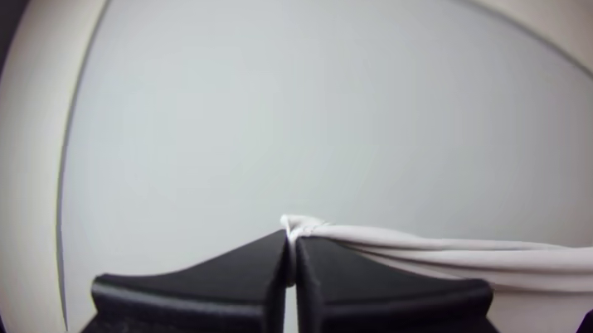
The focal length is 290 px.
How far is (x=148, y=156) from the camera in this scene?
605mm

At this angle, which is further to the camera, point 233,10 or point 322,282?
point 233,10

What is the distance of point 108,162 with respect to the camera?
607 millimetres

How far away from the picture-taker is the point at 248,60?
24.05 inches

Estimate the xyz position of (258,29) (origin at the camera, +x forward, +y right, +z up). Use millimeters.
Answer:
(617, -89, 323)

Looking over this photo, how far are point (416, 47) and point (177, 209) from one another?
26.47 inches

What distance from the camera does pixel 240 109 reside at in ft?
1.985

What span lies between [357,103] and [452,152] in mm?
249

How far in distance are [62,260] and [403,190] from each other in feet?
3.078

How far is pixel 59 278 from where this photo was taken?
1.891 ft

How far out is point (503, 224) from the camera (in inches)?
22.87

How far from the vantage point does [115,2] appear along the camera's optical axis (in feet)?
2.106

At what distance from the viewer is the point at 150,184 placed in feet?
1.973

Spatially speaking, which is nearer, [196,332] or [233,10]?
[196,332]

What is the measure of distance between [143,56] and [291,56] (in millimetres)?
383

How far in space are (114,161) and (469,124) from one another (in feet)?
2.839

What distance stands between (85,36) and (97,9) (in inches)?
3.87

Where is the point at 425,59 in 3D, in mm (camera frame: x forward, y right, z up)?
(601, 307, 254)

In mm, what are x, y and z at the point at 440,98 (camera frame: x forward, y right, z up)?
(596, 336, 156)

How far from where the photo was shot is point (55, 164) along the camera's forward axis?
0.607m
